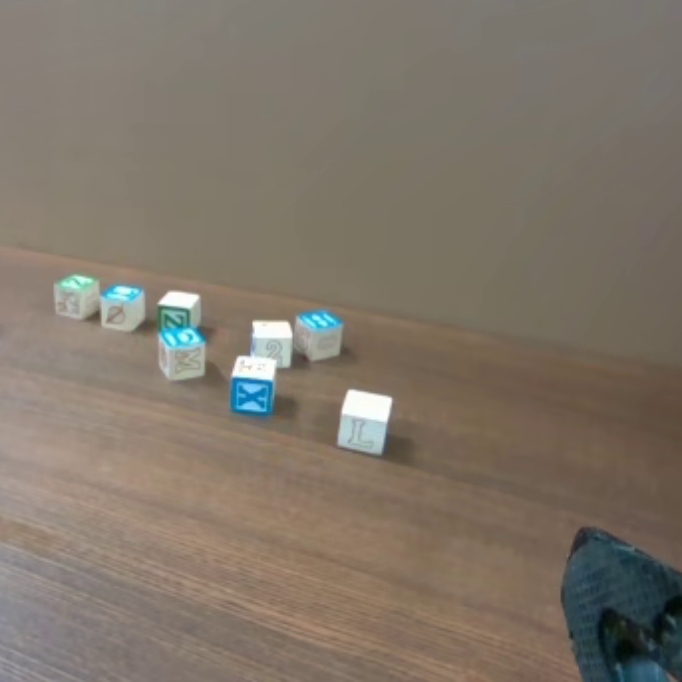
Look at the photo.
Input: The gripper needs to line up with the pale cube located at (271, 333); what side-to-side move does that take? Roughly is fine.
Output: Right: 11 mm.
Input: How far does the hand have to reach forward to get level with the pale cube located at (271, 333)? Roughly is fine.
Output: 401 mm.
Input: would 100 mm of forward travel leave the gripper short of the whitish double block located at (183, 344)
Output: Yes.
Input: How should I move, left or right, to get my gripper in line with the whitish double block located at (183, 344)?
Output: Left.
